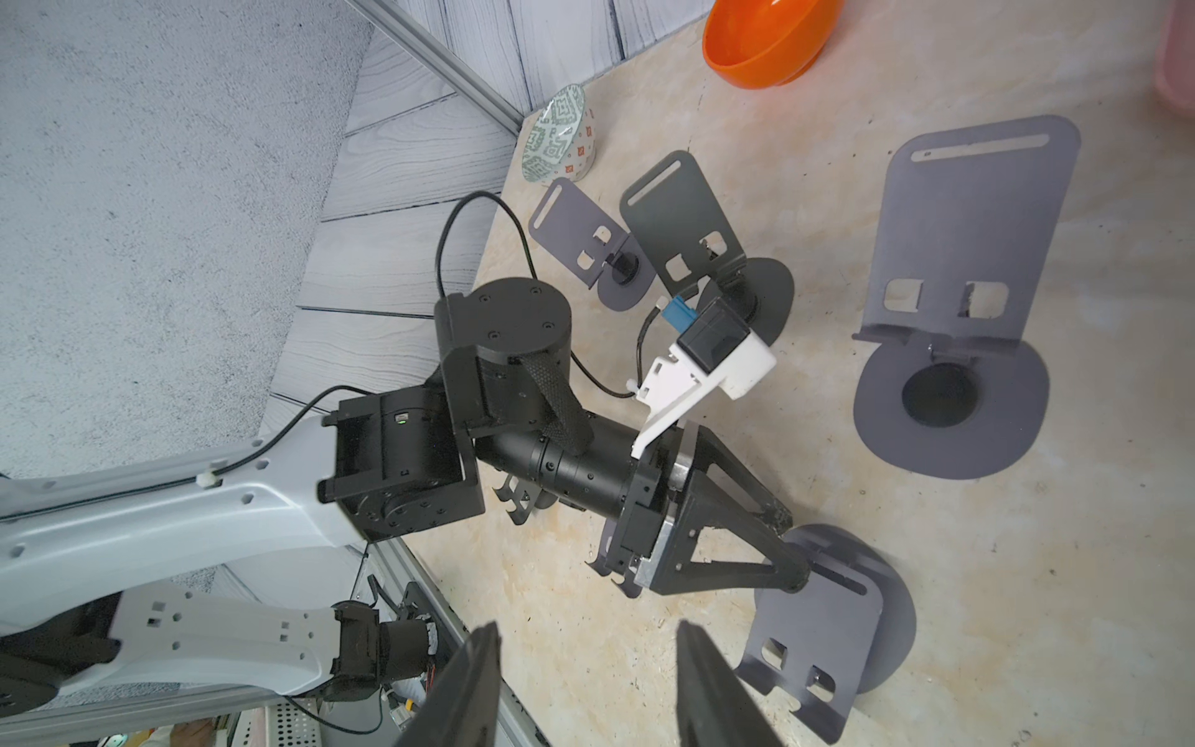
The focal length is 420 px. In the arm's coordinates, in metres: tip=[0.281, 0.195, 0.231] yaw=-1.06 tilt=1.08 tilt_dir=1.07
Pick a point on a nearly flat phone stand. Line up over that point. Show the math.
Nearly flat phone stand: pixel (834, 621)
Going straight down, the gripper lands at: (852, 603)
Offset right in the picture: about -0.011 m
Offset up in the picture: about -0.010 m
Picture right, in the arm's axes = (cos(yaw), sin(yaw)) = (cos(-1.06), sin(-1.06)) = (0.489, -0.872)
Picture up, in the arm's axes = (-sin(yaw), cos(yaw)) = (0.872, 0.489)
Move = offset right * picture right + offset up * picture up = -0.011 * (0.489, -0.872) + (-0.010) * (0.872, 0.489) = (-0.014, 0.005) m
Goal = tip + move = (0.281, 0.195) + (-0.014, 0.005) = (0.267, 0.200) m
Distance to move = sqrt((-0.014)^2 + 0.005^2) = 0.015 m
Lined up before the move (within 0.02 m)? 0.015 < 0.02, so yes
